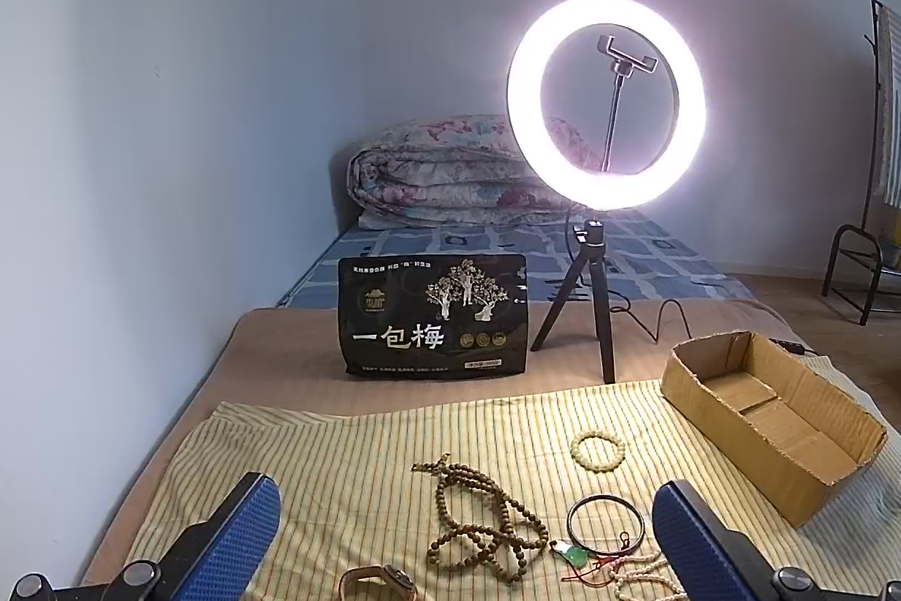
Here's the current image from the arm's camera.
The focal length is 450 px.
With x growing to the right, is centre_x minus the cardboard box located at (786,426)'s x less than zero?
Yes
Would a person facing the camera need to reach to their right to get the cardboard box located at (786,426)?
No
